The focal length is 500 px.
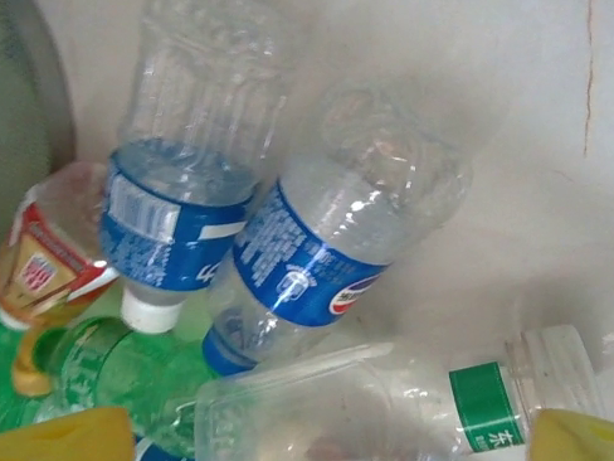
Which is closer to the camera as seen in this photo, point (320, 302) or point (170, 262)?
point (320, 302)

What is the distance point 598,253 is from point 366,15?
12.7 centimetres

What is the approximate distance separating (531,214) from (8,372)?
365mm

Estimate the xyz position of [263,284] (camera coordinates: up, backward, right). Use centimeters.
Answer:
(-2.0, -18.5, -1.6)

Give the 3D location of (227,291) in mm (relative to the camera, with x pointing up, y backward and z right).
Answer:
(-25, -204, -33)

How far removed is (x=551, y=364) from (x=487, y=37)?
0.12m

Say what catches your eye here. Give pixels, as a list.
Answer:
- clear green-label bottle (354, 427)

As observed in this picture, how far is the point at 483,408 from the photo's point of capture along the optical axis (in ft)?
0.56

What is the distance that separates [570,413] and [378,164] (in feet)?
0.33

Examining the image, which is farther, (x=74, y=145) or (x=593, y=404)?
(x=74, y=145)

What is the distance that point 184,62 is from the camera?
0.18m

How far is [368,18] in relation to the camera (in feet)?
0.65

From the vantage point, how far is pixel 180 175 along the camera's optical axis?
0.644 ft

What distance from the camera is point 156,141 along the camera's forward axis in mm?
198

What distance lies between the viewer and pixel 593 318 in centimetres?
18.7

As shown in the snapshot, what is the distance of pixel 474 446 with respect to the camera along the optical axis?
0.17 m

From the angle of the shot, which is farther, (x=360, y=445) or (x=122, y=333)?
(x=122, y=333)

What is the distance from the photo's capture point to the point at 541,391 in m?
0.17
